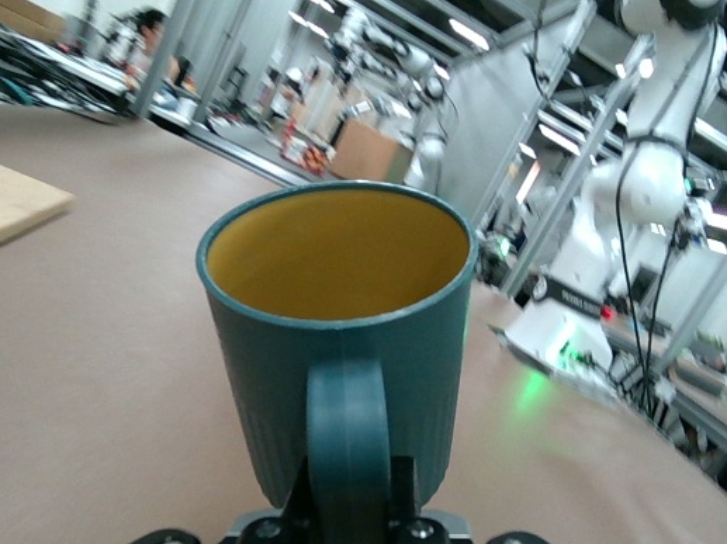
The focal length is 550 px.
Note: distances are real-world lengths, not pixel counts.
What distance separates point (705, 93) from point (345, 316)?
0.884 meters

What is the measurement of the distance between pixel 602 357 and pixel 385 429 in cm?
95.0

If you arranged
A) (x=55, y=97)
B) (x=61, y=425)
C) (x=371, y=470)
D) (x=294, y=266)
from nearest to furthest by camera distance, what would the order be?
(x=371, y=470)
(x=294, y=266)
(x=61, y=425)
(x=55, y=97)

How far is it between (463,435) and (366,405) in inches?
16.79

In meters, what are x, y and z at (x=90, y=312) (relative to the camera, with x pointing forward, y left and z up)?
(0.405, 0.198, -0.030)

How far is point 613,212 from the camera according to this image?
3.039ft

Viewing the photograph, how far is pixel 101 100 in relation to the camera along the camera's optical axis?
4.502ft

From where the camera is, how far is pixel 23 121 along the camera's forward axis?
2.843 feet

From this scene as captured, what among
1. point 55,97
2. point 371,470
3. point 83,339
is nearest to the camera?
point 371,470

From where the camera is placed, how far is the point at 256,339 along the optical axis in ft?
0.430

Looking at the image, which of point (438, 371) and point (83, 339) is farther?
point (83, 339)

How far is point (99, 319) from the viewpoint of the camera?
40.2 centimetres

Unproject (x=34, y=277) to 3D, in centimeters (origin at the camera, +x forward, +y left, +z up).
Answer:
(41.5, 24.4, -0.4)

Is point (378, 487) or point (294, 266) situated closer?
point (378, 487)

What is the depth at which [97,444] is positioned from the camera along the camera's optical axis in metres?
0.282

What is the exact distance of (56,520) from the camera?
22.9 cm

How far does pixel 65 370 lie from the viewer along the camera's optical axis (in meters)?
0.328

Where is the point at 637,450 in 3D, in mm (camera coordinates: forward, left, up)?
(753, -393, -256)

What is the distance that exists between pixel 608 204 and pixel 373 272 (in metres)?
0.854

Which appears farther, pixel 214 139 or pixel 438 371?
pixel 214 139

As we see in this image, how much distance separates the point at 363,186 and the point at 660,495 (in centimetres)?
62.8

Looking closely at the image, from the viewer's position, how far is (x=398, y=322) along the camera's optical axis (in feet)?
0.408

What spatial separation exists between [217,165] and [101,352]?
3.490ft
